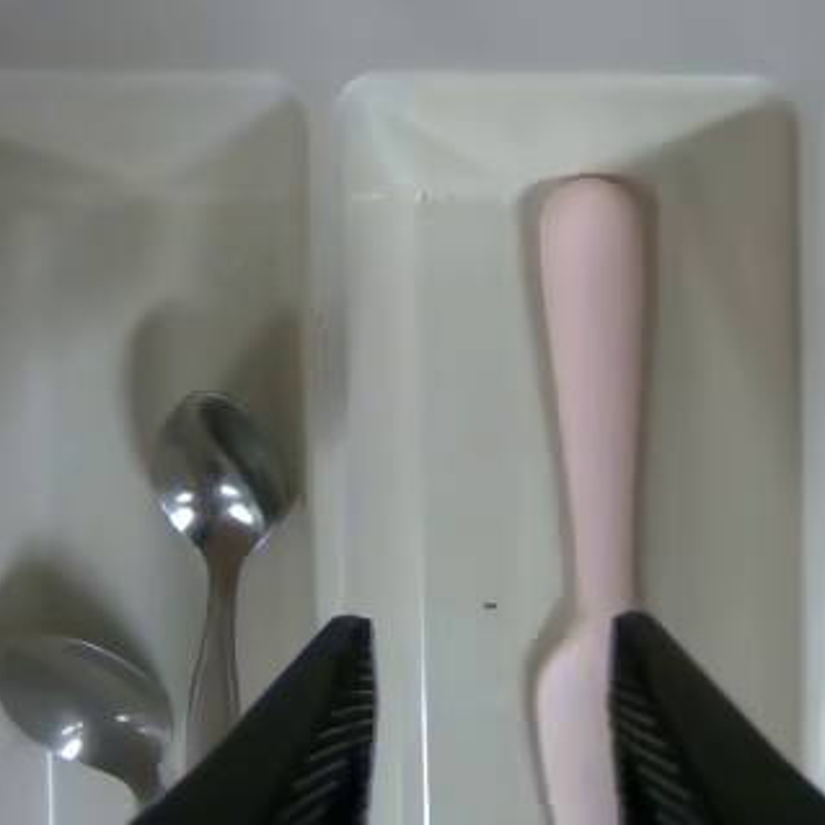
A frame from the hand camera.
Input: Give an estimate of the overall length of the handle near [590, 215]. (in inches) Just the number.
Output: 3.8
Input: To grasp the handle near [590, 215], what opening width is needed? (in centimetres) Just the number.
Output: 1.8
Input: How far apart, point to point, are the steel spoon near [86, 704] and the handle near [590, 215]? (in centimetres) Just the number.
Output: 14.3
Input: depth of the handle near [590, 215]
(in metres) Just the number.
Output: 0.182
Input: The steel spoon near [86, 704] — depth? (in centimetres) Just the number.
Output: 16.4
